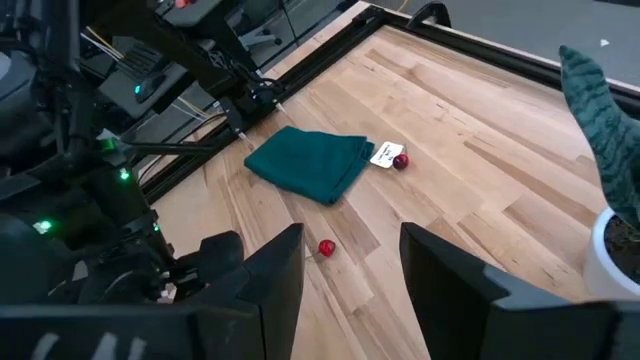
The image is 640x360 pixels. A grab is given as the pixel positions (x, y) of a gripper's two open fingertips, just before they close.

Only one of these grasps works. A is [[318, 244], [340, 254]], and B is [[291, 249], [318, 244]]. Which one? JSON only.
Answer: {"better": "A", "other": "misses"}

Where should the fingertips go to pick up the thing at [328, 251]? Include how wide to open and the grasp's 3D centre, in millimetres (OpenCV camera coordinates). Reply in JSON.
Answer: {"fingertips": [[320, 264], [337, 235]], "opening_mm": 47, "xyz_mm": [4, 98, 454]}

